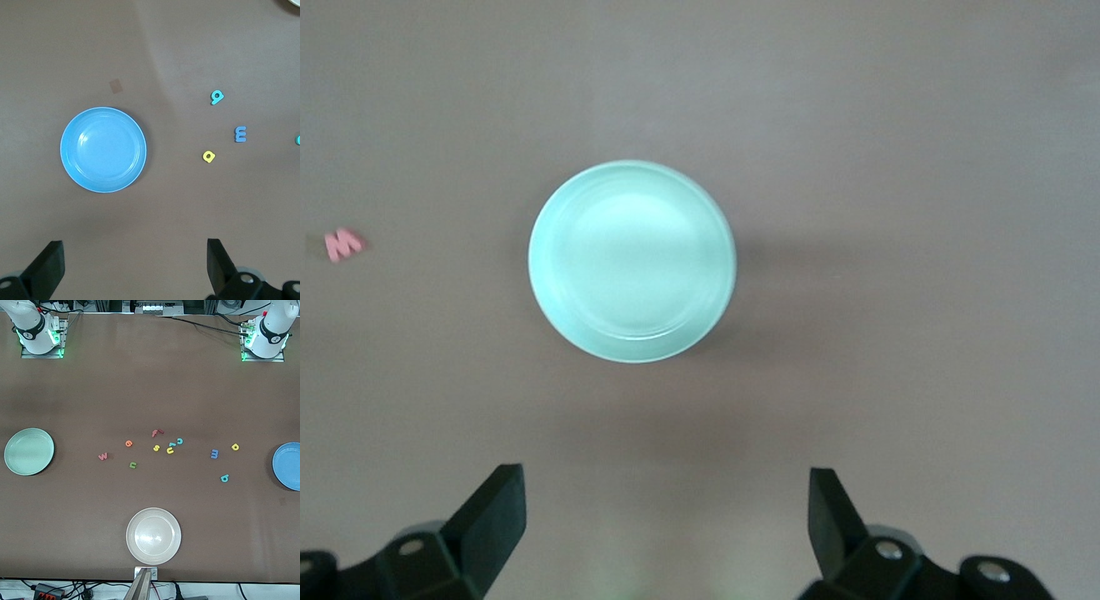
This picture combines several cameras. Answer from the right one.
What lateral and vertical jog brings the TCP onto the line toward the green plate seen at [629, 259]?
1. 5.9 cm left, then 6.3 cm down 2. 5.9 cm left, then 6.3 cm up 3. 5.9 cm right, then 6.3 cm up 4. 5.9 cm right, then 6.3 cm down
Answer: 2
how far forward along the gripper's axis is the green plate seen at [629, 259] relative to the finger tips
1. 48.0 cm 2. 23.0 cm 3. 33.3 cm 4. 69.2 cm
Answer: 3
